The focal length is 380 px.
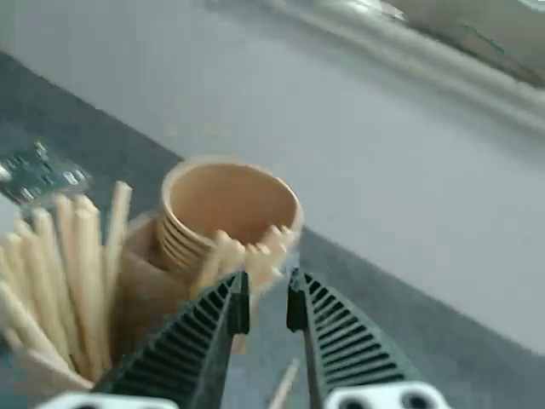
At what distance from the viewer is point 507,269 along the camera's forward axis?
17.57 inches

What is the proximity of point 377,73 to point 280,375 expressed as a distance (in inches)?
12.49

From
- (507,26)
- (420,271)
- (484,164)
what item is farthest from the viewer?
(420,271)

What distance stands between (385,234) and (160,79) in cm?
37.4

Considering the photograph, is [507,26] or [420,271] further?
[420,271]

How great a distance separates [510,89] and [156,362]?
382 mm

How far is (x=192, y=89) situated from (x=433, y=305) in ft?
1.390

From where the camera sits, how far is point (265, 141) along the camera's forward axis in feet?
1.666

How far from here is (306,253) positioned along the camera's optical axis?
18.86 inches

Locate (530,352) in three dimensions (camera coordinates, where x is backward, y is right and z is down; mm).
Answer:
(-482, 313, 185)

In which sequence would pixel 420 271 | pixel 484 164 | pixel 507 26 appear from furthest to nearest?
pixel 420 271
pixel 484 164
pixel 507 26

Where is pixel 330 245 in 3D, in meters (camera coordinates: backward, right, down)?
(-0.512, 0.065, 0.055)

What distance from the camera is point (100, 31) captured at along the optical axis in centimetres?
55.3

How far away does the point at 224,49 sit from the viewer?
1.583ft

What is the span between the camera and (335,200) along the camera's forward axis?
1.637ft

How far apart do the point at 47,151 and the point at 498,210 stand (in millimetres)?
533

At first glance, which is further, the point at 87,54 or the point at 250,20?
the point at 87,54

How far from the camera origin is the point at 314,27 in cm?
42.4

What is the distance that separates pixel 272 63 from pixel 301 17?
0.065 metres

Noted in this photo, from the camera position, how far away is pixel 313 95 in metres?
0.455

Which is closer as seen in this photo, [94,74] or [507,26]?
[507,26]

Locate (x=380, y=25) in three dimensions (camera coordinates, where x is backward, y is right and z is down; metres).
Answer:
(-0.375, 0.095, -0.175)

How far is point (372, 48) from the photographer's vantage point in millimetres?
396
